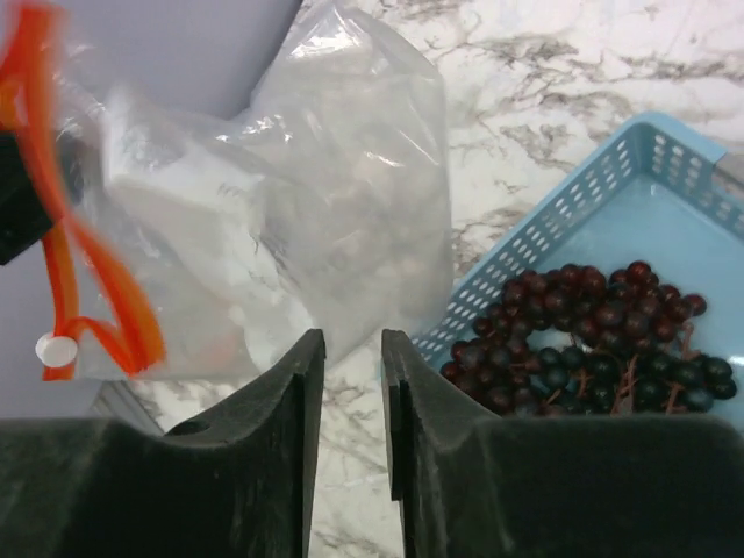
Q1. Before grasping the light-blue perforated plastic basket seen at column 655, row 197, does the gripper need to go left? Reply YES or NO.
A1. NO

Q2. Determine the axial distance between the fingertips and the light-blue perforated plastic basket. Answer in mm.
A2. about 214 mm

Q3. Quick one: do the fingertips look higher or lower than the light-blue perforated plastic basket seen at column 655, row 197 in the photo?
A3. lower

